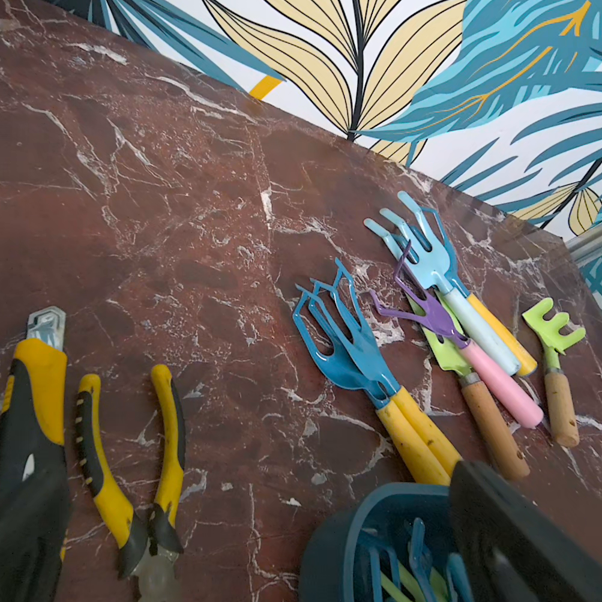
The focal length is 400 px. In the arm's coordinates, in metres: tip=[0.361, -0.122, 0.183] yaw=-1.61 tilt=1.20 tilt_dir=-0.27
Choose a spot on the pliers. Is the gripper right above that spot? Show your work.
Pliers: at (169, 481)
Spot straight below the gripper: (97, 544)
Offset right in the image ≈ 0.030 m
Offset up in the image ≈ 0.028 m
Image right, in the arm's axes = (cos(yaw), sin(yaw)) = (cos(-1.61), sin(-1.61)) = (-0.039, -0.999)
Image up, in the arm's axes = (-sin(yaw), cos(yaw)) = (0.999, -0.039)
Move = offset right × image right + offset up × image up = 0.030 × (-0.039, -0.999) + 0.028 × (0.999, -0.039) = (0.027, -0.031) m
Goal = tip + move = (0.361, -0.122) + (0.027, -0.031) = (0.388, -0.153) m
Distance to move = √(0.027² + (-0.031)²) = 0.041 m
Lined up (within 0.02 m)? 0.041 ≥ 0.02, so no
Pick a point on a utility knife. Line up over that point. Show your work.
Utility knife: at (36, 386)
Spot straight below the gripper: (97, 544)
Offset right in the image ≈ -0.051 m
Offset up in the image ≈ 0.063 m
Image right, in the arm's axes = (cos(yaw), sin(yaw)) = (cos(-1.61), sin(-1.61)) = (-0.039, -0.999)
Image up, in the arm's axes = (-sin(yaw), cos(yaw)) = (0.999, -0.039)
Move = offset right × image right + offset up × image up = -0.051 × (-0.039, -0.999) + 0.063 × (0.999, -0.039) = (0.065, 0.048) m
Goal = tip + move = (0.361, -0.122) + (0.065, 0.048) = (0.426, -0.074) m
Distance to move = √(0.065² + 0.048²) = 0.081 m
Lined up already (within 0.02 m)? 0.081 ≥ 0.02, so no
